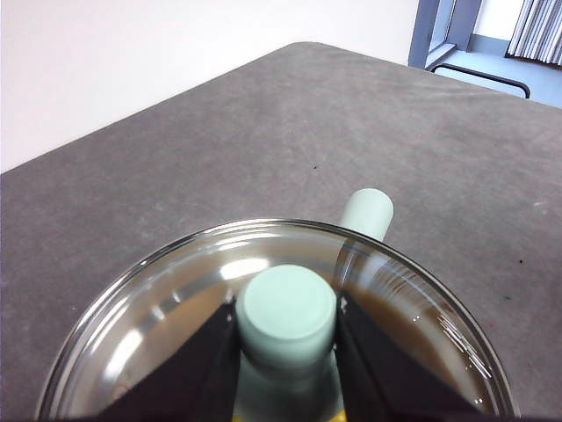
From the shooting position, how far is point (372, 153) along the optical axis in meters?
0.52

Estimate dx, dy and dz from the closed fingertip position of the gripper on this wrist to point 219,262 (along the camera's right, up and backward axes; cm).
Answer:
(-3.3, 0.5, -6.6)

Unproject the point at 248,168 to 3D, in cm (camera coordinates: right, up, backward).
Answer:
(-4.8, 5.4, -49.6)

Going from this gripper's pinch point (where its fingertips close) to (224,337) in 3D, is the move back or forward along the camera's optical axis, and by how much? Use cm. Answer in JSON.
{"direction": "back", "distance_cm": 3.0}

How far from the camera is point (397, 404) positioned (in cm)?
6.8

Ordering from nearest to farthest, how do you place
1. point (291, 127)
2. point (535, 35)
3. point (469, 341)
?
1. point (469, 341)
2. point (291, 127)
3. point (535, 35)

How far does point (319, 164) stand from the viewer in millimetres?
503

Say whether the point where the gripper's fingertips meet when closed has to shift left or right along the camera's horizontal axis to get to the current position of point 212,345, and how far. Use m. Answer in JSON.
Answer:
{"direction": "left", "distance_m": 0.018}

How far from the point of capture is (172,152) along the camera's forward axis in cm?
51.8

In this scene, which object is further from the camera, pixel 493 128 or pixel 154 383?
pixel 493 128

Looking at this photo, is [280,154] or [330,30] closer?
[280,154]

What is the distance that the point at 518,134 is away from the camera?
1.848 feet

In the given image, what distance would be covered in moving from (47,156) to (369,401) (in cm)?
54.5

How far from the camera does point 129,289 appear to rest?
0.544 ft

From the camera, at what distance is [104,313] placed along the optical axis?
15.7 centimetres

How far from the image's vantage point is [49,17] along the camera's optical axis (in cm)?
45.0

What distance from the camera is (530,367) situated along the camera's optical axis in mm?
307

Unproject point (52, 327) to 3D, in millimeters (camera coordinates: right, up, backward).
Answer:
(-191, -94, -326)

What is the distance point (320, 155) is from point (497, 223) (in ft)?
0.72

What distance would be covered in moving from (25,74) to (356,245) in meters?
0.46

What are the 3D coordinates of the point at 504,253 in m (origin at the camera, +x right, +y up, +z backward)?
(0.213, -0.041, -0.395)

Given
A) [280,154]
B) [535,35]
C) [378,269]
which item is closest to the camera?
[378,269]

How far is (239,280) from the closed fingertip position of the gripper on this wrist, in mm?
73

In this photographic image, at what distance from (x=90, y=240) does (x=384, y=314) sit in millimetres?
324

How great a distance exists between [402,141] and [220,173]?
25.0 centimetres

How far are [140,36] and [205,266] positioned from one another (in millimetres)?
480

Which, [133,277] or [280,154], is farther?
[280,154]
